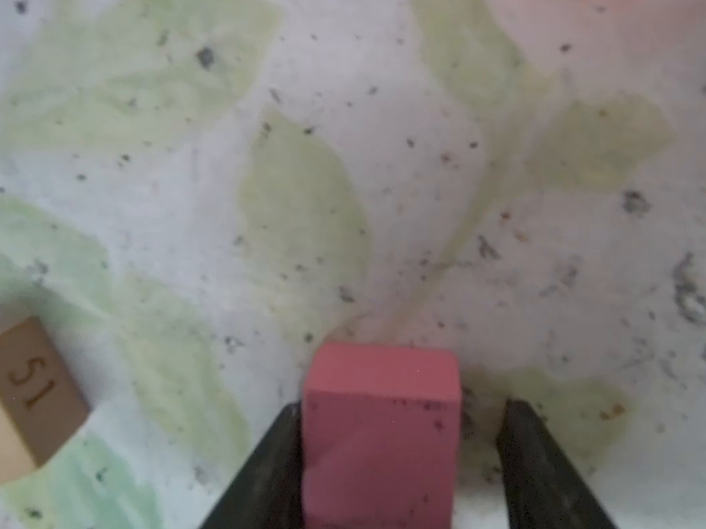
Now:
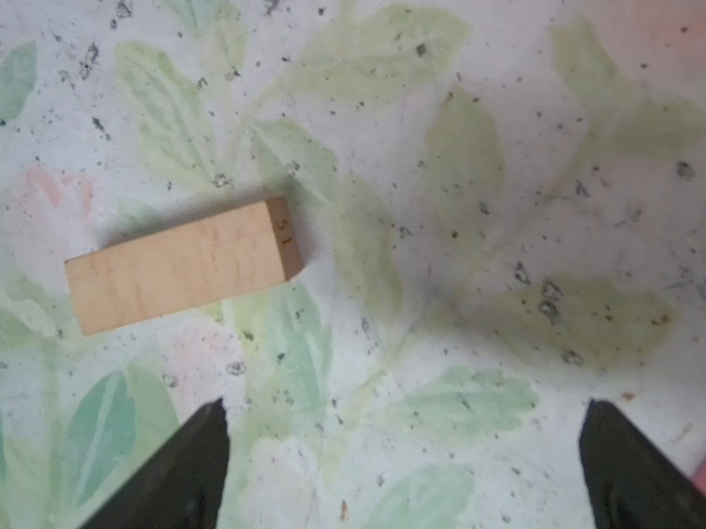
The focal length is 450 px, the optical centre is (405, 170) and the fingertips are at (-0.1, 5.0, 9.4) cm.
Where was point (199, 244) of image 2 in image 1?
out of view
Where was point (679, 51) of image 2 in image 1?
[618, 18]
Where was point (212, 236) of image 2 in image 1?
out of view
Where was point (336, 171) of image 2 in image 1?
[109, 268]
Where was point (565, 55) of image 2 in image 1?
[441, 44]
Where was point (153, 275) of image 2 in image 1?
out of view
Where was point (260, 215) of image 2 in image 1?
out of view
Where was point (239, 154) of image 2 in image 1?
out of view
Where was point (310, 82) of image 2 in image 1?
[31, 130]
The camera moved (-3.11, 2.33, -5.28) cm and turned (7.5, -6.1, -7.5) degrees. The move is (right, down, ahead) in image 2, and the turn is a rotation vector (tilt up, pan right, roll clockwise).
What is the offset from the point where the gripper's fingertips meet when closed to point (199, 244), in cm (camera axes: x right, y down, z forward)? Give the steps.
Same point in image 1: out of view, so can't triangulate
Depth ≈ 14.2 cm
Right of the camera = (x - centre x) × depth / focal length = (199 - 405) × 14.2 / 450 = -6.5 cm
Down from the camera = (y - centre y) × depth / focal length = (244 - 170) × 14.2 / 450 = 2.3 cm
From the fingertips = (right, down, depth) - fingertips = (-6.5, 2.3, 14.2) - (-0.1, 5.0, 9.4) = (-6.4, -2.7, 4.8) cm
If I closed now, would that point be between the fingertips? no
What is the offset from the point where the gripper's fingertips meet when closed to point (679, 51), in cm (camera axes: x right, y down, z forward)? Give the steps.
Same point in image 1: (618, 18)
Lens distortion: small
Corrected for the turn = (618, 18) rotated by (-7.5, 6.1, 7.5) degrees = (687, 107)
Disparity in y = 107 - 51 = 56 px
Pixels from centre = 107 - 170 = -63 px
Depth = (focal length × move down - pixels from centre × move ahead) / disparity = (450 × 2.33 - (-63) × (-5.28)) / 56 = (1048.5 - 332.64) / 56 = 715.86 / 56 = 12.8 cm
Right of the camera ≈ 7.8 cm
Down from the camera ≈ -3.2 cm
From the fingertips = (right, down, depth) - fingertips = (7.8, -3.2, 12.8) - (-0.1, 5.0, 9.4) = (7.9, -8.2, 3.4) cm
If I closed now, would that point be between the fingertips? no
